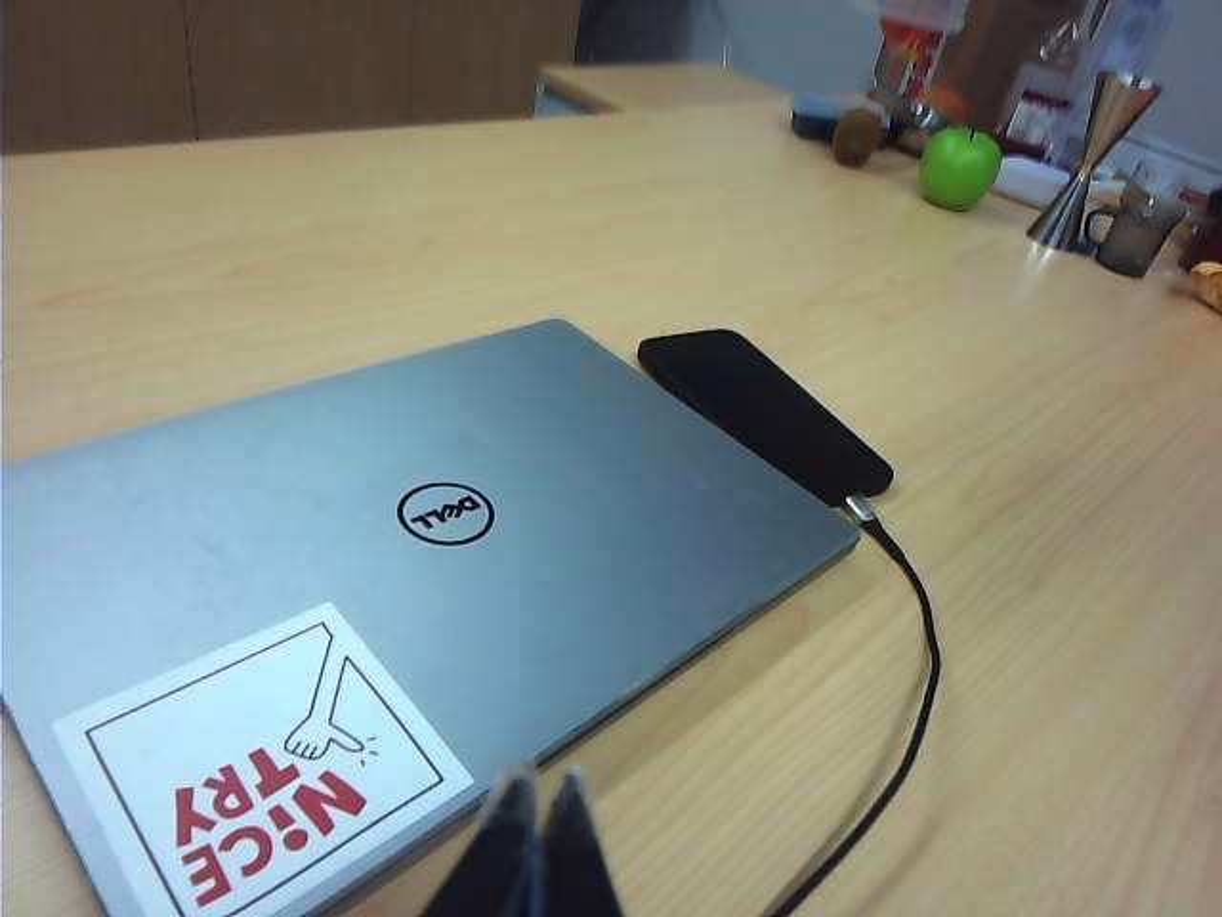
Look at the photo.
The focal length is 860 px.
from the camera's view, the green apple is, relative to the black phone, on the right.
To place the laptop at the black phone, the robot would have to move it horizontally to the right in the image.
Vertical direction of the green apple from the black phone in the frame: up
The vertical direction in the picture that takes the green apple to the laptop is down.
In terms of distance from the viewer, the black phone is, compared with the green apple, closer.
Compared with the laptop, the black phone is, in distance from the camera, farther.
